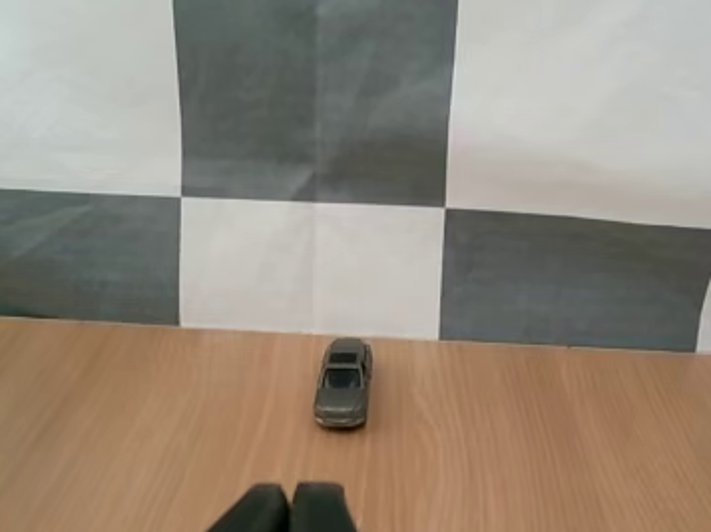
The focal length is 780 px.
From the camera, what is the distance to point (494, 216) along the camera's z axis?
17.68 inches

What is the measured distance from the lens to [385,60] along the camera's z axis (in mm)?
430

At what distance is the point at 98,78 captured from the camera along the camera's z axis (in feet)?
1.47

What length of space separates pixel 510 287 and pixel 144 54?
0.25m

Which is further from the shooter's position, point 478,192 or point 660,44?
point 478,192

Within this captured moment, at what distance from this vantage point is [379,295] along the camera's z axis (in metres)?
0.47

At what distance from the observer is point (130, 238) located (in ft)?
1.53

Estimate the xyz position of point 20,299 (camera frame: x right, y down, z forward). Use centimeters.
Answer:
(-20.4, 2.1, 47.5)

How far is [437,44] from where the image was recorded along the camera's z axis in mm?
423

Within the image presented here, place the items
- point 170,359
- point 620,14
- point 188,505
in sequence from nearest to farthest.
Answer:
point 188,505 < point 620,14 < point 170,359

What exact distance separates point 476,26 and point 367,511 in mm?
256

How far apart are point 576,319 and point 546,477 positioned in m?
0.13

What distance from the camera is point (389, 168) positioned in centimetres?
44.9

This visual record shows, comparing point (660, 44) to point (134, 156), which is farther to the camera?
point (134, 156)

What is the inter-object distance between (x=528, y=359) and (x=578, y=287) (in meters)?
0.05

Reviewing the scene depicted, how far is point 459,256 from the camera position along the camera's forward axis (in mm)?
459

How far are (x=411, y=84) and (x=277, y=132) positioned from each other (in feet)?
0.27

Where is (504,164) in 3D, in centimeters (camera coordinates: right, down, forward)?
(8.5, -5.7, 43.8)

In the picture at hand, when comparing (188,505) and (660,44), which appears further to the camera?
(660,44)

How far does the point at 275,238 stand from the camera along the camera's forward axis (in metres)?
0.47

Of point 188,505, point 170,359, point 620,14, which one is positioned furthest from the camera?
point 170,359

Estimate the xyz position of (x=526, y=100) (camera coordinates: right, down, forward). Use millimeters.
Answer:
(94, -90, 424)

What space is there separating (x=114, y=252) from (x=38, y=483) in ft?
0.54
